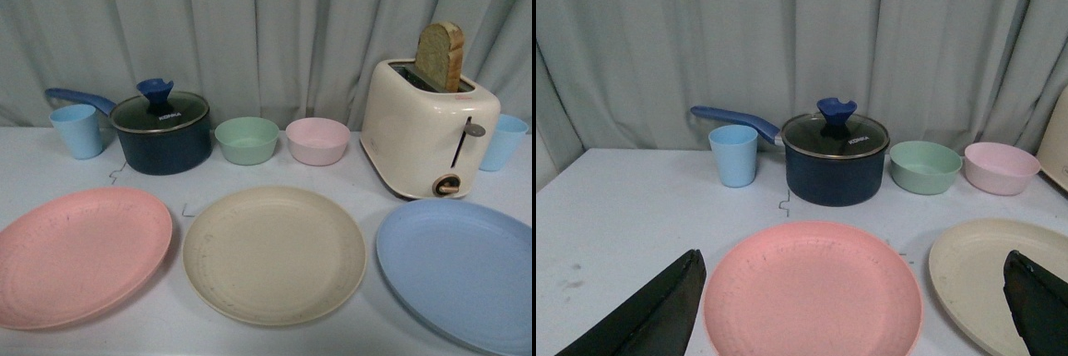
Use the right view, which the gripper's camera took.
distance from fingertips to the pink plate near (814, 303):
33.2 centimeters
